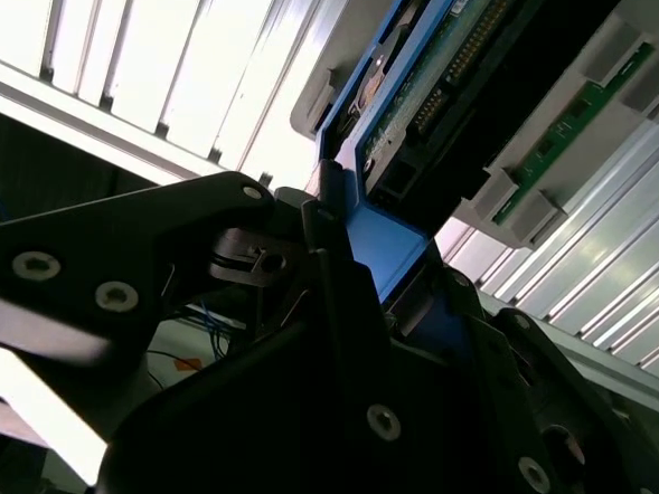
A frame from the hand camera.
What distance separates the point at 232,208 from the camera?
4.1 in
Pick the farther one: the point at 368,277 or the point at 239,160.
the point at 239,160
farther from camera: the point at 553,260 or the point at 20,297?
the point at 553,260
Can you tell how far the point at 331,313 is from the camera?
3.2 in
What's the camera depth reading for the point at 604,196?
12.9 in
